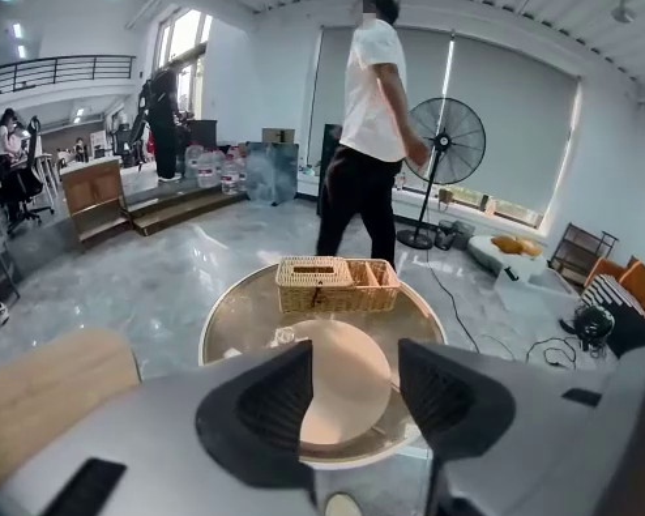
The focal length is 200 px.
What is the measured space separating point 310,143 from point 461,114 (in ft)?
7.04

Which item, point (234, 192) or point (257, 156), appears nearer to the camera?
point (257, 156)

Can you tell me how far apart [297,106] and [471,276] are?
10.199ft

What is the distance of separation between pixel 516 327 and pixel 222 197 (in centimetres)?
344.7

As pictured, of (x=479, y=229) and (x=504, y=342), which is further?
(x=479, y=229)

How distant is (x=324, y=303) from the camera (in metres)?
0.49

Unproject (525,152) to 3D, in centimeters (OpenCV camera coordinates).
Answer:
(250.4, -131.0, 146.6)

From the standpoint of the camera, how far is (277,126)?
266.3 centimetres

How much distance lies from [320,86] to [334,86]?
9.15 inches

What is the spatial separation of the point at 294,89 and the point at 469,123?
7.921 ft

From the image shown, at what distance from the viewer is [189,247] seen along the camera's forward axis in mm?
1655

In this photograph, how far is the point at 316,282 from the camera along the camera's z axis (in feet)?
1.54

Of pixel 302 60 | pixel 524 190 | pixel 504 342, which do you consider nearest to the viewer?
pixel 504 342

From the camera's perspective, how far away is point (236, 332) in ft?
1.75

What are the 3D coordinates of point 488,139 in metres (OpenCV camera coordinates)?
(2.017, -1.468, 1.643)

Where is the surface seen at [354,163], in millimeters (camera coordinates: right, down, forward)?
(145, -455, 878)

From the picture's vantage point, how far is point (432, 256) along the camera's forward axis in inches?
70.26

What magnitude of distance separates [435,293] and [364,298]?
110.5 centimetres

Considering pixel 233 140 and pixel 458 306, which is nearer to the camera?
pixel 458 306

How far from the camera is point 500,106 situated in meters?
1.38

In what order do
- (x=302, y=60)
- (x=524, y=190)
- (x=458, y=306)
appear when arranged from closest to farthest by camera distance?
(x=458, y=306) → (x=524, y=190) → (x=302, y=60)

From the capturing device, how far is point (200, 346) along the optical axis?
1.373 feet

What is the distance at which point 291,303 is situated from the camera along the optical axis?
1.581 ft
